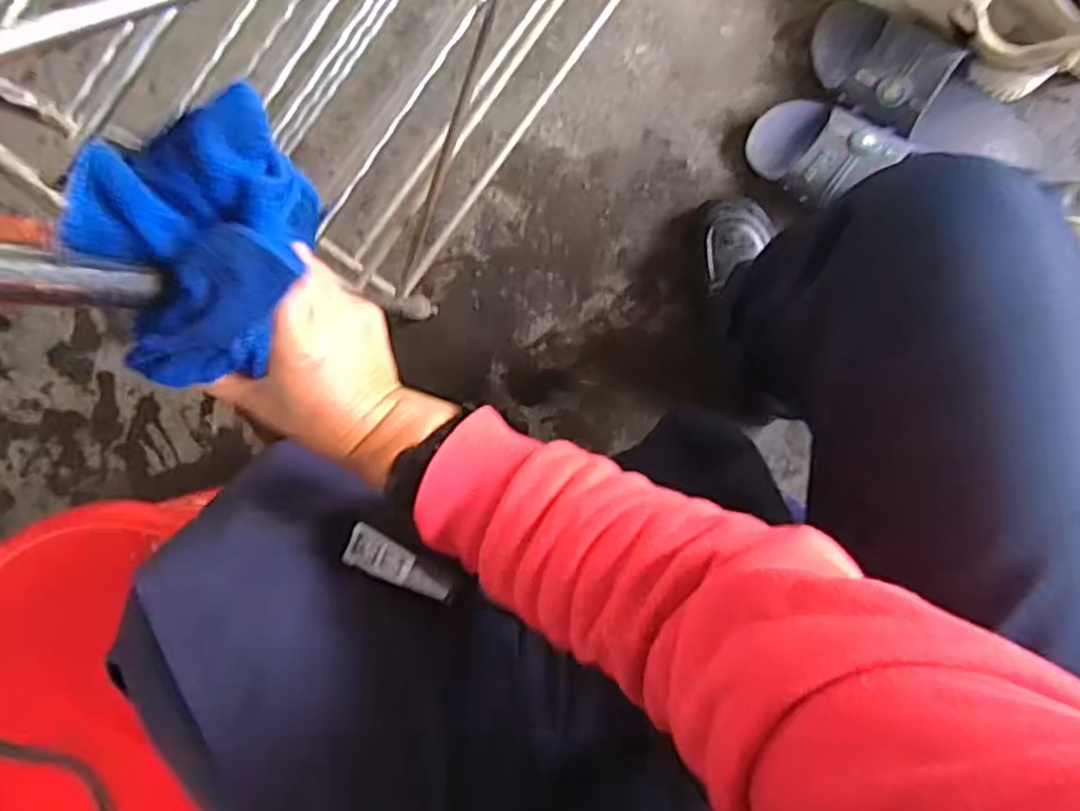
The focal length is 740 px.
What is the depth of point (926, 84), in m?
0.715
